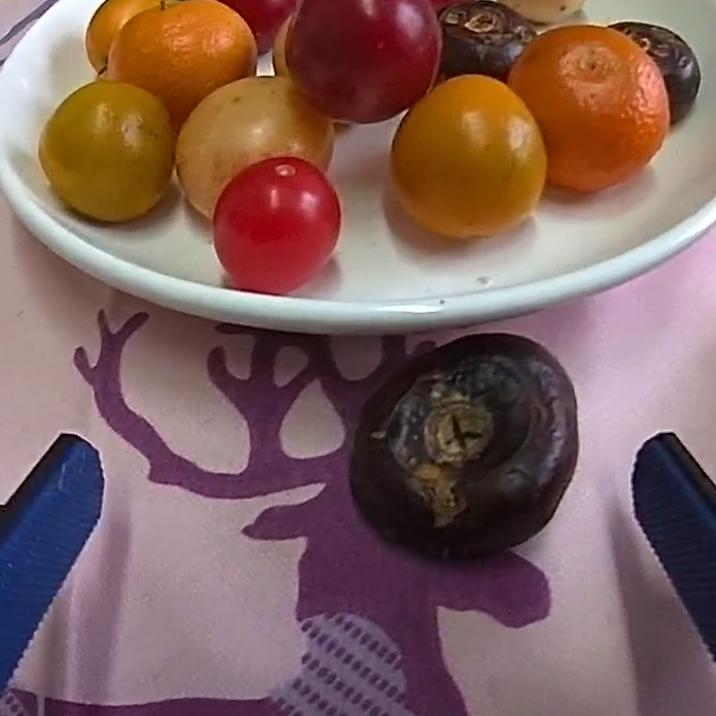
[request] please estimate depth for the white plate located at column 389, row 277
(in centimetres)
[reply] The camera is 15.8 centimetres from the white plate located at column 389, row 277.
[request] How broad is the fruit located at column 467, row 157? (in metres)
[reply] I'd say 0.037 metres.
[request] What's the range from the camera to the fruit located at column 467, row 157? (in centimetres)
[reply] I'd estimate 14.3 centimetres.
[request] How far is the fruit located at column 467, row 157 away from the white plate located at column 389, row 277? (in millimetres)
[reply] Looks like 35 millimetres.
